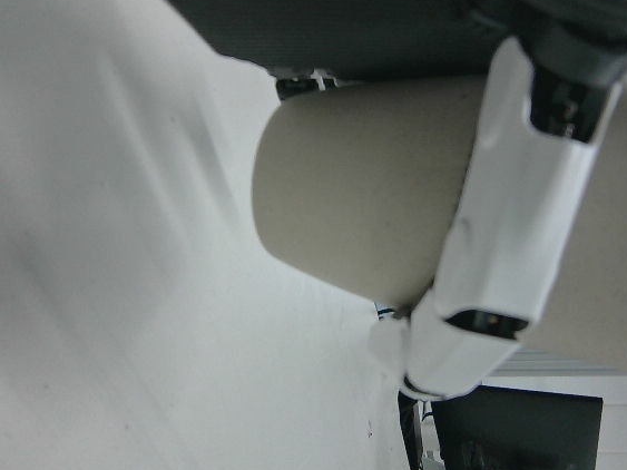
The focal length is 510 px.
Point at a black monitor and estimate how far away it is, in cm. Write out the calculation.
Position in the image: (501, 434)
Edge pixels: (438, 434), (598, 434)
Apparent size = 598 - 438 = 160 px
Actual size: about 32.0 cm
Depth = focal length * actual size / apparent size = 510 * 32.0 / 160 = 102.0 cm
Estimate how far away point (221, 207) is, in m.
0.306
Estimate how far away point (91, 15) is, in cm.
21.4
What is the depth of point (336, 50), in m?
0.095
